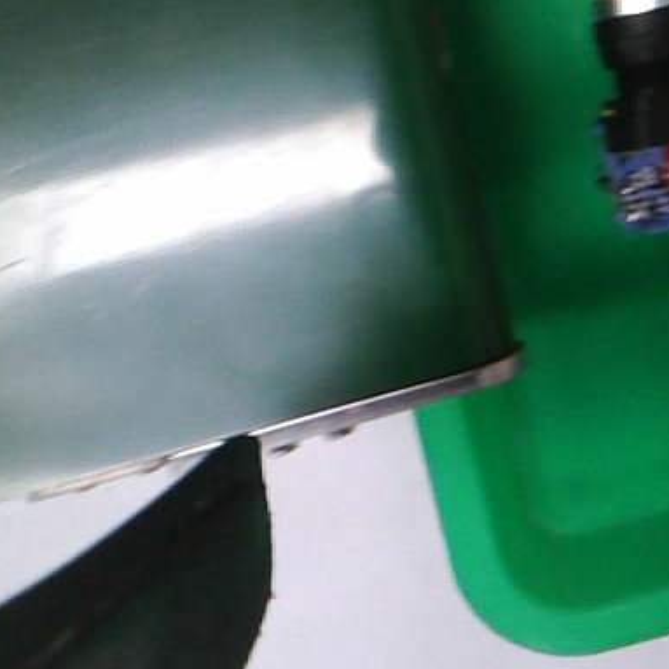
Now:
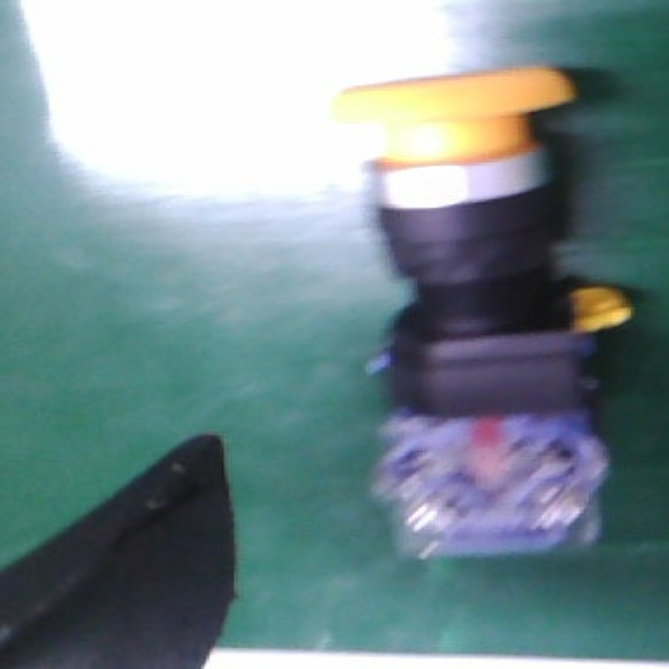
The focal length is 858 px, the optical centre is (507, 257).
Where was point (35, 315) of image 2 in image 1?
out of view
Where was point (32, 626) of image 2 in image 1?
on the gripper
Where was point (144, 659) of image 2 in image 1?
on the gripper
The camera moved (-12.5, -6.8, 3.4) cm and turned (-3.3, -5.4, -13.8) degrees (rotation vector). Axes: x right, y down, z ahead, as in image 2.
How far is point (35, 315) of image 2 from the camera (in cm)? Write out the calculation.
Match in image 1: out of view, so can't triangulate
Estimated depth ≈ 19.1 cm
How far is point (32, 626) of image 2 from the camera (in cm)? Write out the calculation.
Match in image 1: it moves with the camera, so can't triangulate
Estimated depth ≈ 7.1 cm
